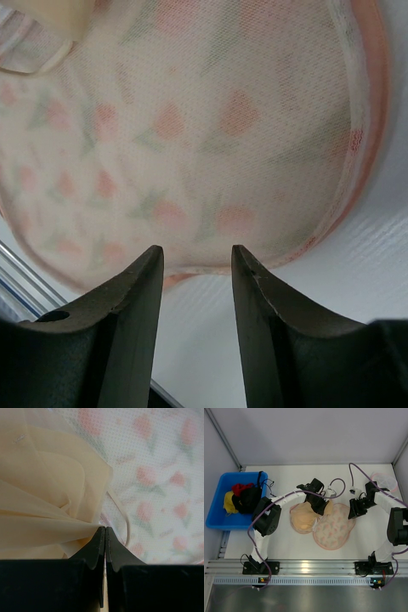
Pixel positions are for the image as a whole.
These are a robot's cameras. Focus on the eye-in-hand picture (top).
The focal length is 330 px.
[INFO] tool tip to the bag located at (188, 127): 6.5 centimeters
